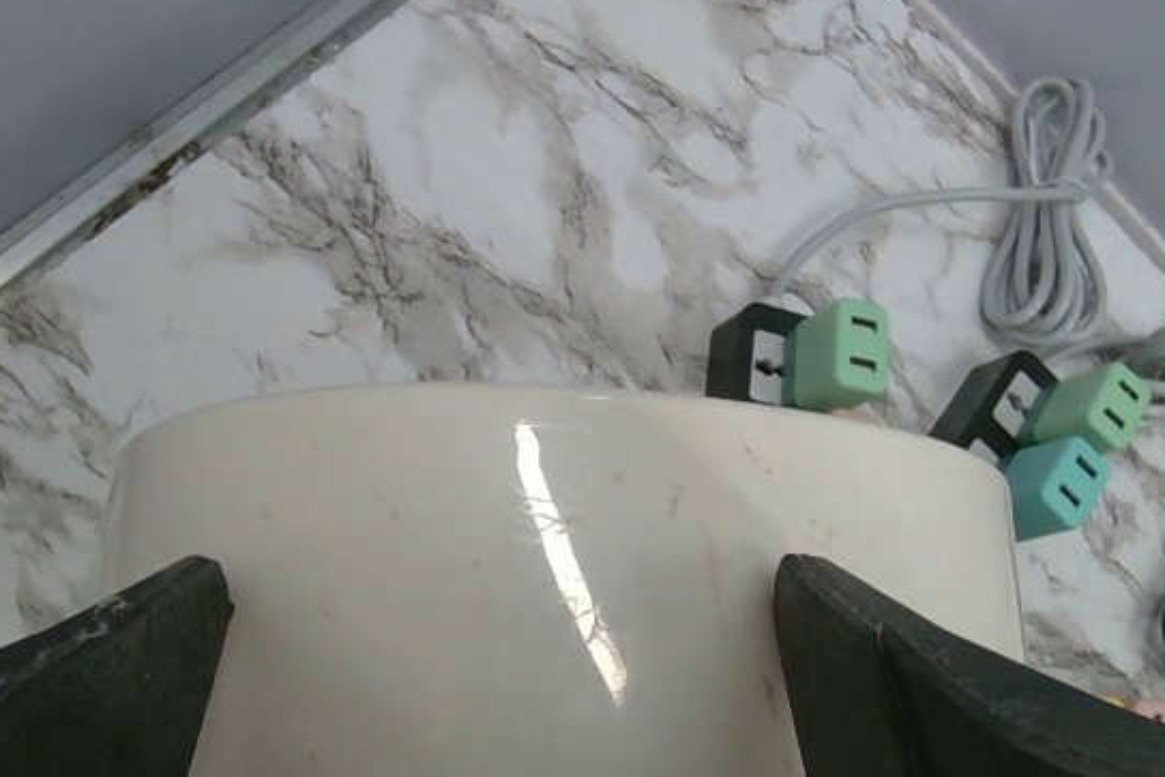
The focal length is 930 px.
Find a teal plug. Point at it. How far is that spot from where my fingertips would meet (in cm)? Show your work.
Where the fingertips would meet: at (504, 579), depth ≈ 14.9 cm
Teal plug: at (1054, 471), depth ≈ 40.4 cm
Ahead = object depth − fingertip depth = 40.4 − 14.9 = 25.5 cm
Right of the fingertips ≈ 22.8 cm
Down from the fingertips ≈ -1.5 cm
Distance = √(ahead² + right² + down²) = √(25.5² + 22.8² + (-1.5)²) = 34.2 cm
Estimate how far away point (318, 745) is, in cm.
14.3
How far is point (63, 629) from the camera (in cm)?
10.8
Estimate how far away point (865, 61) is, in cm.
52.5
